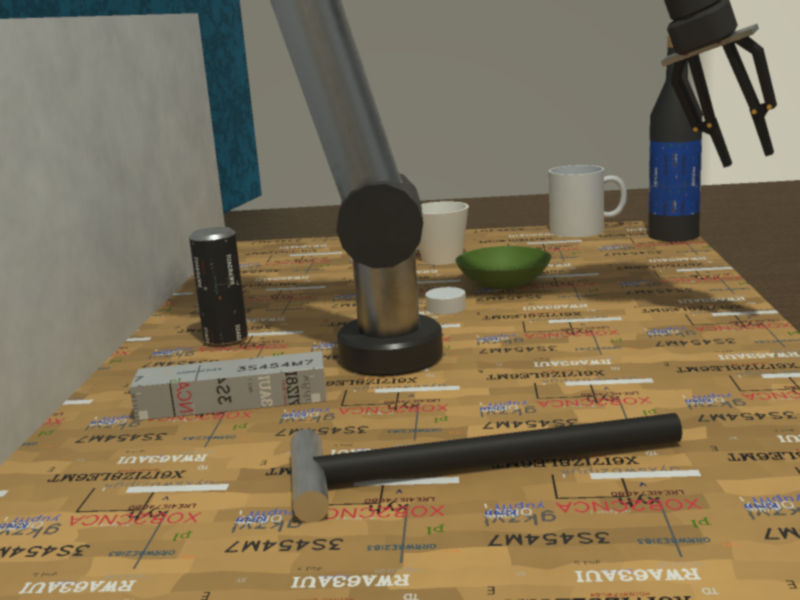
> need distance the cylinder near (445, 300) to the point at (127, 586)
23.5 inches.
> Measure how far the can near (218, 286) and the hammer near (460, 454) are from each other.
17.0 inches.
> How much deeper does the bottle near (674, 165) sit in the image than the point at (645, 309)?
10.1 inches.
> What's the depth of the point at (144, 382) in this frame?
35.4 inches.
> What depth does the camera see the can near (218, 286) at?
42.0 inches.
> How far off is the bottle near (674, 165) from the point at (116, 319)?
32.3 inches.
